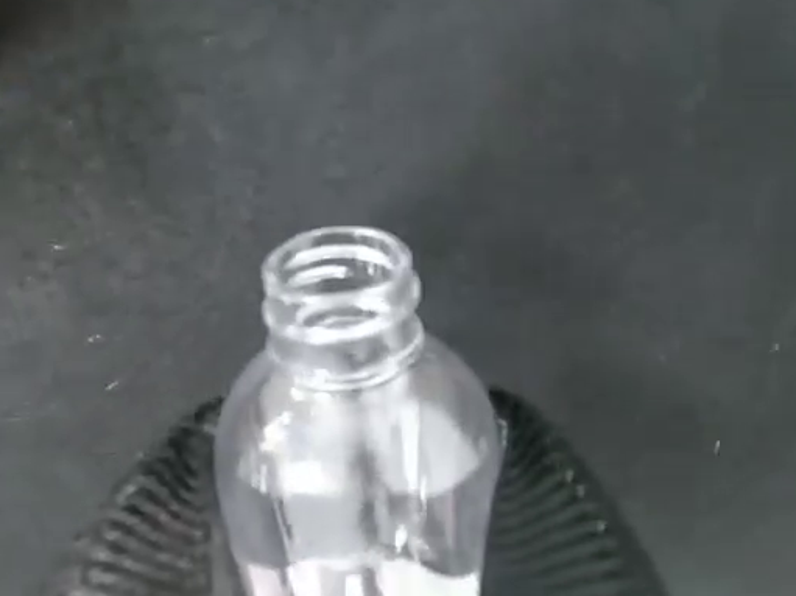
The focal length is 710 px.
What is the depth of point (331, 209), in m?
0.137
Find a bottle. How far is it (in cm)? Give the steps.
Location: (359, 448)
Edges: (217, 462), (499, 462)
Apparent size = 499 - 217 = 282 px
True size ≈ 4.5 cm
Depth = focal length × true size / apparent size = 710 × 4.5 / 282 = 11.3 cm
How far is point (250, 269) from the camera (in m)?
0.144
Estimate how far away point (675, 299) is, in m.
0.143
